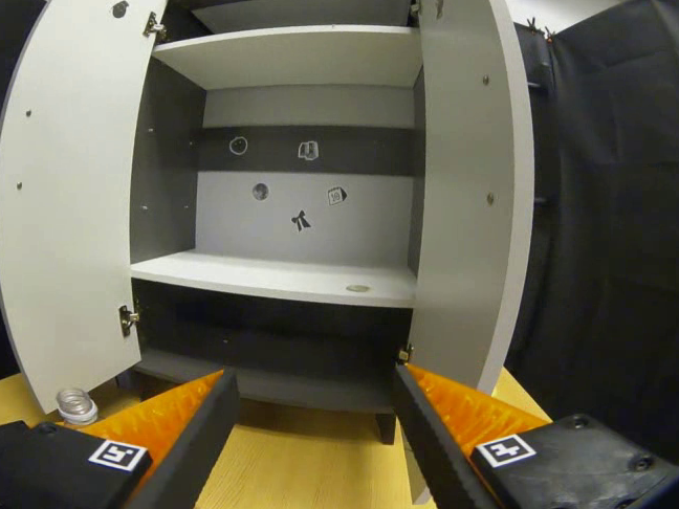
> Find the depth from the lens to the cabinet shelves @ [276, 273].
56.3 cm
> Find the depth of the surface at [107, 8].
26.8 cm
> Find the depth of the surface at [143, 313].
54.3 cm
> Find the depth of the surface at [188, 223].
67.9 cm
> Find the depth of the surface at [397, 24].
58.1 cm
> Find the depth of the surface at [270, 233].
70.7 cm
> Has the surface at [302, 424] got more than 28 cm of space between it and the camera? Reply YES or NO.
YES
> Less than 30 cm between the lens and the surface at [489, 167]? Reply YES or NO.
YES
